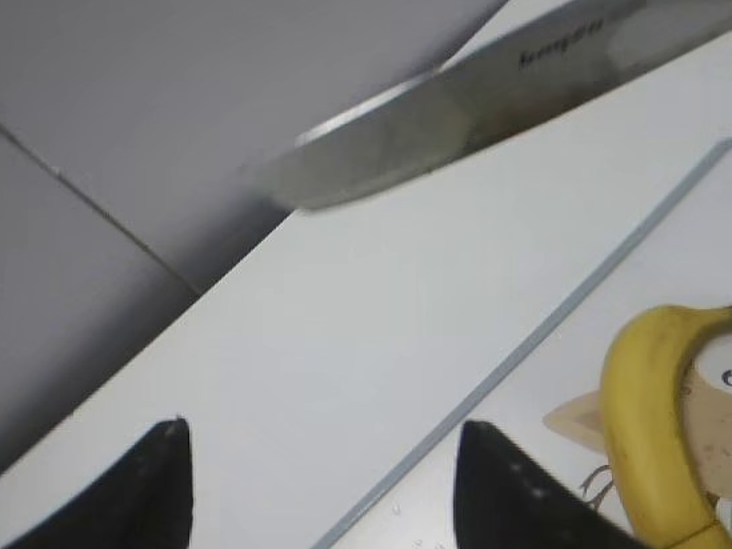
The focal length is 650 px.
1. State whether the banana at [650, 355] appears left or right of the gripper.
That's right.
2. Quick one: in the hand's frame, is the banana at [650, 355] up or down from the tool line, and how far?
Move the gripper 7.2 centimeters down.
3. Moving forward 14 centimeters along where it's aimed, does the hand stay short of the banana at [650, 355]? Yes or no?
Yes
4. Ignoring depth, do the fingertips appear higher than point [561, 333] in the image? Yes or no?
No.
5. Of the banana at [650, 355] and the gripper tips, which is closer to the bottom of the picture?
The gripper tips are closer to the bottom edge than the banana at [650, 355].
